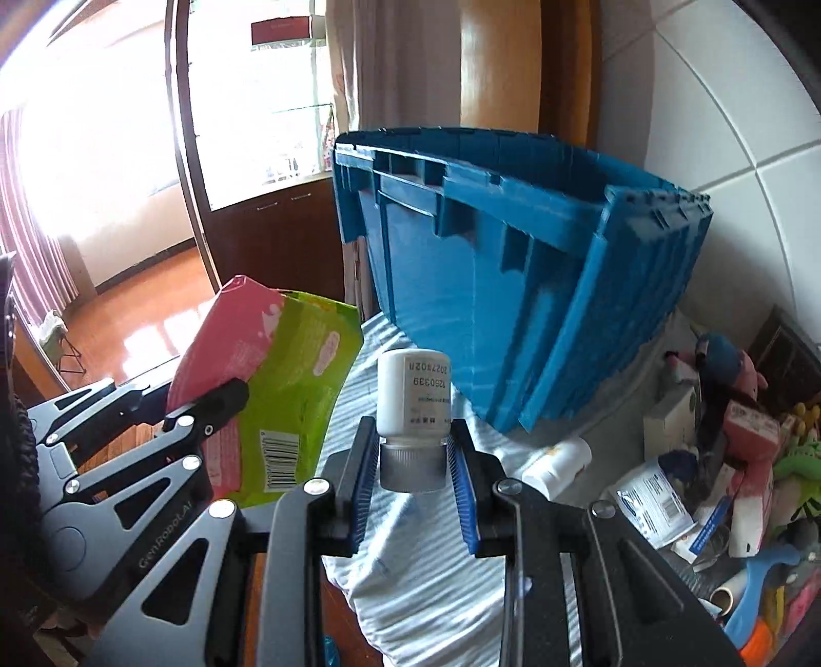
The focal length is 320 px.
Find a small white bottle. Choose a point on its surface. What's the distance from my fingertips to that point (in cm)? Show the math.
Where the fingertips would meet: at (412, 434), depth ≈ 12.9 cm
Small white bottle: at (413, 395), depth ≈ 10.8 cm
Ahead = object depth - fingertip depth = 10.8 - 12.9 = -2.1 cm
Right of the fingertips ≈ 0.0 cm
Down from the fingertips ≈ -2.0 cm
Total distance = sqrt(ahead^2 + right^2 + down^2) = sqrt((-2.1)^2 + 0.0^2 + (-2.0)^2) = 2.9 cm
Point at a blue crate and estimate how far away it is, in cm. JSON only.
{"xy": [513, 287], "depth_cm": 22.0}
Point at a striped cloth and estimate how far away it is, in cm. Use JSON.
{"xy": [425, 574], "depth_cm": 22.6}
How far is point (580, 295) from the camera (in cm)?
17.1
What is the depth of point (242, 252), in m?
1.282
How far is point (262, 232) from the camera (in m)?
1.278
